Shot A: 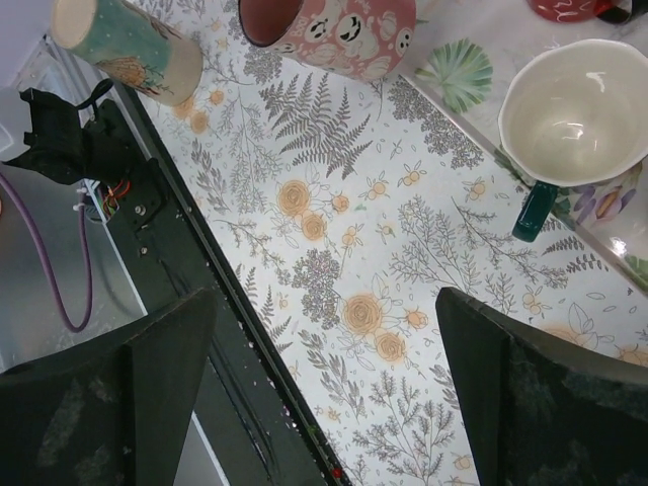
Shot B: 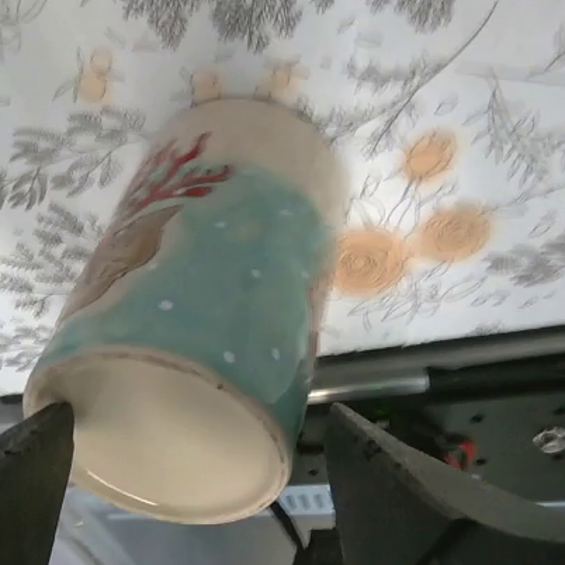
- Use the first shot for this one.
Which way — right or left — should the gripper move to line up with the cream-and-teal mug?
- Left.
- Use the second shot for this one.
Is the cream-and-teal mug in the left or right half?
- Left.
